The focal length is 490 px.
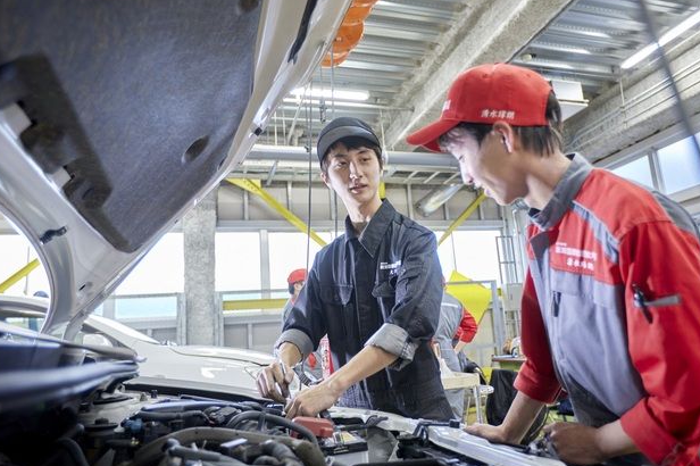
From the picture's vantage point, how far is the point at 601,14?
15.5ft

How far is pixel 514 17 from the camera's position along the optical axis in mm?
3801

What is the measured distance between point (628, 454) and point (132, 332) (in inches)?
135

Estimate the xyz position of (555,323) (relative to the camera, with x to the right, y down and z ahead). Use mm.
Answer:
(451, 198, 1049)

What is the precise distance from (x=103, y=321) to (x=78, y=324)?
7.48ft

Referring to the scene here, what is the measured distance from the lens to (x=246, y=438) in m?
0.94

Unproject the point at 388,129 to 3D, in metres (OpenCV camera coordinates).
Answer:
(0.54, -1.45, 6.81)

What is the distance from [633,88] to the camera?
6143 mm

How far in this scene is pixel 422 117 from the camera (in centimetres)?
559

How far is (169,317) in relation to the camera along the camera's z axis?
22.4ft

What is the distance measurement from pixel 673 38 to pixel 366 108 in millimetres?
3512

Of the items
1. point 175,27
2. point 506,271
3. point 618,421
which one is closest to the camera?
point 175,27

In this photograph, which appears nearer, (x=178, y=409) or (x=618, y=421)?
(x=618, y=421)

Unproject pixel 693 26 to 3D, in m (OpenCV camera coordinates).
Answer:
(3.68, -2.21, 5.07)

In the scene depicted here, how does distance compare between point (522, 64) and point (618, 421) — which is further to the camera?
point (522, 64)

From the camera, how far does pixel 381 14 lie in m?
4.51

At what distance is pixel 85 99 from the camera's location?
2.19ft

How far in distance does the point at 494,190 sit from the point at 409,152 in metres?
5.04

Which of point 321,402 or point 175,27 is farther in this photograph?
point 321,402

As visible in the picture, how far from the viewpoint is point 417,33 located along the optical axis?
16.0ft

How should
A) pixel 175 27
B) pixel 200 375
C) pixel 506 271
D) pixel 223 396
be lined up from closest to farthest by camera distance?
pixel 175 27 → pixel 223 396 → pixel 200 375 → pixel 506 271

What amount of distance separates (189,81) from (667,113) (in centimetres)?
633

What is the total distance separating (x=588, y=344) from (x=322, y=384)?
27.4 inches
